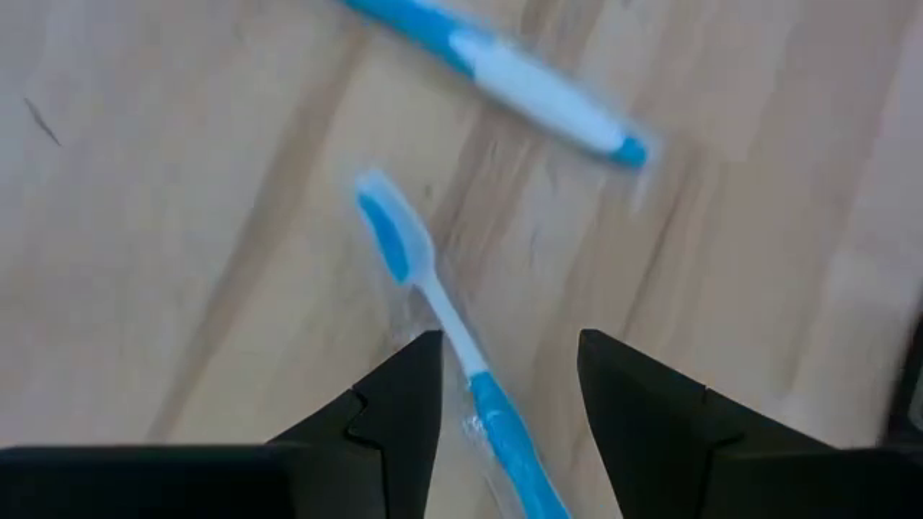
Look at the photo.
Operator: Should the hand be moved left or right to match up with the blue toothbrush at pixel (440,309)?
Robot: left
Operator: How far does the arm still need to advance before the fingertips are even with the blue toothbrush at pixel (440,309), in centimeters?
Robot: 3.0
